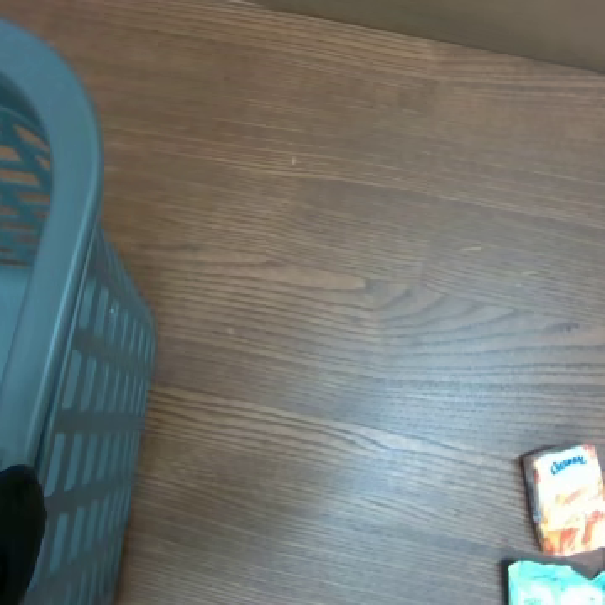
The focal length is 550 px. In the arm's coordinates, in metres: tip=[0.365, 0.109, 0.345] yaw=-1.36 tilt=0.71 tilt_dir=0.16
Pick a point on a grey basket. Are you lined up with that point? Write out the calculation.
Grey basket: pixel (34, 336)
Spot straight below the gripper: (300, 458)
Offset right in the picture ~ -0.086 m
Offset up in the picture ~ 0.041 m
Picture right, in the arm's axes = (cos(yaw), sin(yaw)) = (cos(-1.36), sin(-1.36)) = (0.209, -0.978)
Picture up, in the arm's axes = (-sin(yaw), cos(yaw)) = (0.978, 0.209)
Move = offset right * picture right + offset up * picture up = -0.086 * (0.209, -0.978) + 0.041 * (0.978, 0.209) = (0.022, 0.093) m
New position = tip + move = (0.365, 0.109) + (0.022, 0.093) = (0.387, 0.202) m
Length of the move = sqrt(0.022**2 + 0.093**2) = 0.096 m
Lined up (within 0.02 m)? 0.096 >= 0.02, so no
